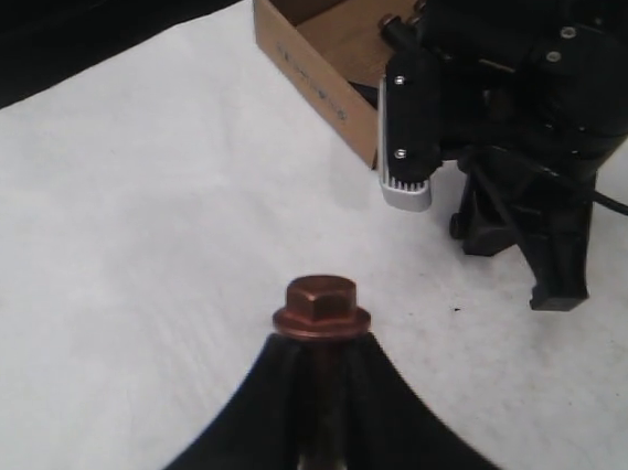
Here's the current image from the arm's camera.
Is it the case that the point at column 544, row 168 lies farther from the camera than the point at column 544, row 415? No.
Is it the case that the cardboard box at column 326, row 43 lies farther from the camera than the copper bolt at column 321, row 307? Yes.
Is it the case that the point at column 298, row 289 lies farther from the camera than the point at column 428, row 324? No.
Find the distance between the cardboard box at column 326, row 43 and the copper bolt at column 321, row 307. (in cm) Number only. 36.7
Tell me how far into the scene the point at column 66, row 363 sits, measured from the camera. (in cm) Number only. 32.5
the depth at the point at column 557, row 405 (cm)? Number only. 32.1
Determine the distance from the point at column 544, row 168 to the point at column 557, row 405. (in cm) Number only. 15.6
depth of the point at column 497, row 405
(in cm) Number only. 32.0
